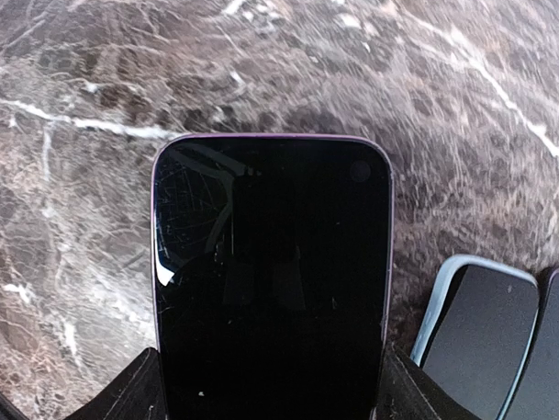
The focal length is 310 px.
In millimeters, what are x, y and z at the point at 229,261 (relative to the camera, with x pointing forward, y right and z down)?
(87, -14, 14)

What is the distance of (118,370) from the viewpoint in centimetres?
14.0

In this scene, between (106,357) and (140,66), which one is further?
(140,66)

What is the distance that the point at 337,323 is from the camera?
0.09 m

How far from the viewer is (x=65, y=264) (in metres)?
0.15

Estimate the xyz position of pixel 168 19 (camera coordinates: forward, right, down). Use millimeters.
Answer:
(173, -73, -126)

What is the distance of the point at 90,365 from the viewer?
0.14 meters

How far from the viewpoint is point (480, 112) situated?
0.17m

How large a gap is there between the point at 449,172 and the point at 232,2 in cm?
17.2

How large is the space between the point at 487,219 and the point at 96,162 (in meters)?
0.23

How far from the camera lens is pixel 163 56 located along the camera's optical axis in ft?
0.55

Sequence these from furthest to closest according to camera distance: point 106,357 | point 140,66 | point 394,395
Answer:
point 140,66, point 106,357, point 394,395

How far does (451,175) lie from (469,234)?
3.5cm

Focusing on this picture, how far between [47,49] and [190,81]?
13.4cm

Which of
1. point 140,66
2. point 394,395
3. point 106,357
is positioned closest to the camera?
point 394,395

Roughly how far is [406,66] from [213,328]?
0.18 m

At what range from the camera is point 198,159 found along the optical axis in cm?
8.9

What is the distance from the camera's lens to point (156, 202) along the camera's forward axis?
8.7 centimetres

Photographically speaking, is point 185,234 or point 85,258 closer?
point 185,234

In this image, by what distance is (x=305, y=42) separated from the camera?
0.17 meters

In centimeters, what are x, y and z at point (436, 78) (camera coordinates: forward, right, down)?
(16.9, 9.9, -8.2)

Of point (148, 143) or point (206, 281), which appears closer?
point (206, 281)

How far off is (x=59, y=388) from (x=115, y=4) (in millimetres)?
265
